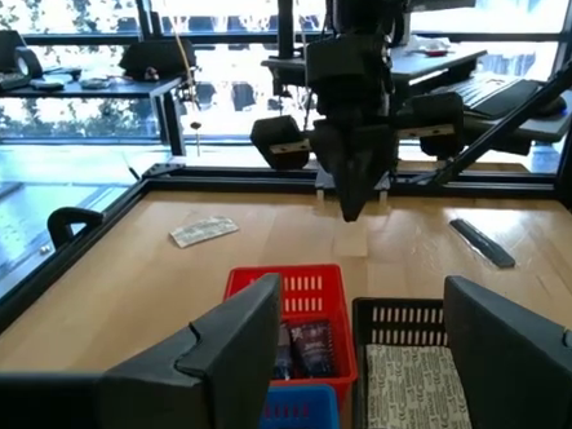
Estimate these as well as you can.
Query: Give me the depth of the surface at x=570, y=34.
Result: I'd estimate 2926 mm.
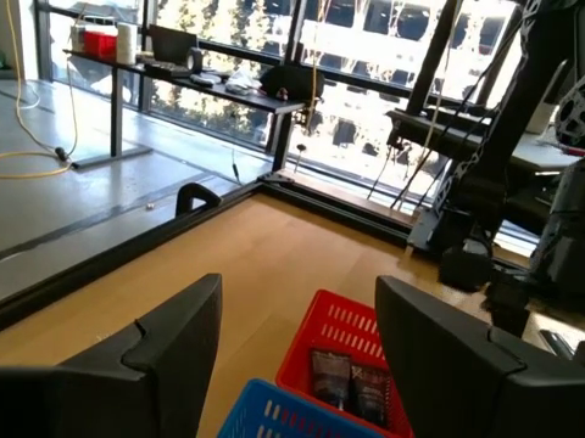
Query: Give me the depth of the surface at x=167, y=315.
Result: I'd estimate 76 mm.
